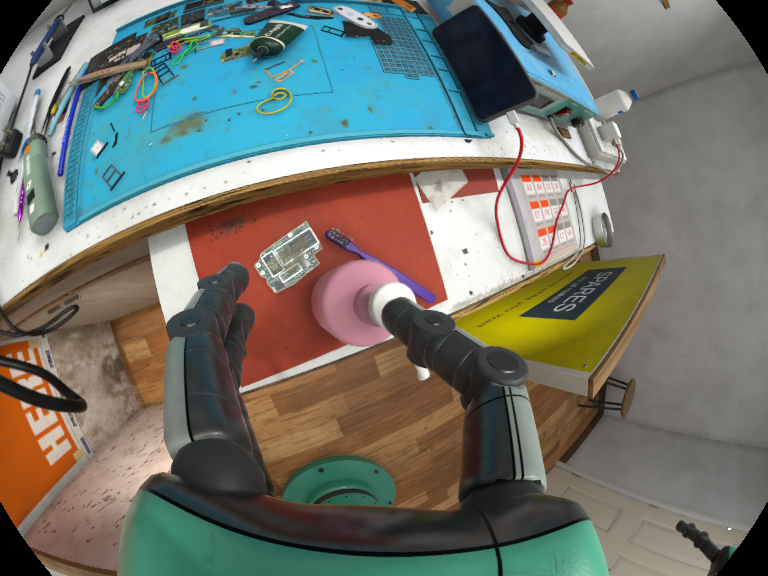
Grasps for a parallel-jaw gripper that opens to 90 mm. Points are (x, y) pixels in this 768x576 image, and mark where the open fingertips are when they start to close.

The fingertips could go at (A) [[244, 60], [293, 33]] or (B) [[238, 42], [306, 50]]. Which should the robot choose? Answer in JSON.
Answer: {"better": "B", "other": "slips"}

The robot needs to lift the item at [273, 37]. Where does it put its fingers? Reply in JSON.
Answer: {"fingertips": [[248, 37], [299, 47]]}

